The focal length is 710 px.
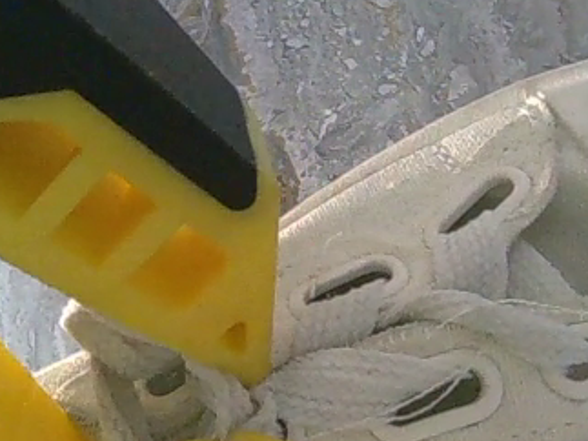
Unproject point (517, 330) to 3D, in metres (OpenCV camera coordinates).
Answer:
(0.036, 0.018, 0.120)

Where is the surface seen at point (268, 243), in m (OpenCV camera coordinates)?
(-0.003, 0.003, 0.089)

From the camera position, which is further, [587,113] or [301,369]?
[587,113]

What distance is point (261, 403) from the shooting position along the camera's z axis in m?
0.11

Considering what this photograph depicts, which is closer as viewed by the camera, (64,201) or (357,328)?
(64,201)

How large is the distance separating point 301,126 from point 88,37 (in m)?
0.17

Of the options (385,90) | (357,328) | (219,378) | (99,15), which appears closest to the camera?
(99,15)

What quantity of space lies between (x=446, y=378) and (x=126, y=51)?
0.08 m

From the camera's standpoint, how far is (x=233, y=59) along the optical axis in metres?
0.24

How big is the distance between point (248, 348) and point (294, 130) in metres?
0.14

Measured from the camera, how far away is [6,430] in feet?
0.36

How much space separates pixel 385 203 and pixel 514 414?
5.1 cm

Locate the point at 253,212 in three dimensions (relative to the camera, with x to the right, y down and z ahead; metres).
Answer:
(-0.005, -0.001, 0.085)

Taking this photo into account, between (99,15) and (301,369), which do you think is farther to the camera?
(301,369)

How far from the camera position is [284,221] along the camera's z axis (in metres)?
0.17

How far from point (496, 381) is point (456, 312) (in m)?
0.01

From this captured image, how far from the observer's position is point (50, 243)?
0.07 meters

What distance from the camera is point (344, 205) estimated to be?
159 mm

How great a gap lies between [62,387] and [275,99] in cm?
13.2

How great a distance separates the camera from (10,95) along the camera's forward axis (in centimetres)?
6.3

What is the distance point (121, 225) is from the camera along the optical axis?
0.266 feet

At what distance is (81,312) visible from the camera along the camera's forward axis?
0.11m

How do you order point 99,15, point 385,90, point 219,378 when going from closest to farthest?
point 99,15, point 219,378, point 385,90
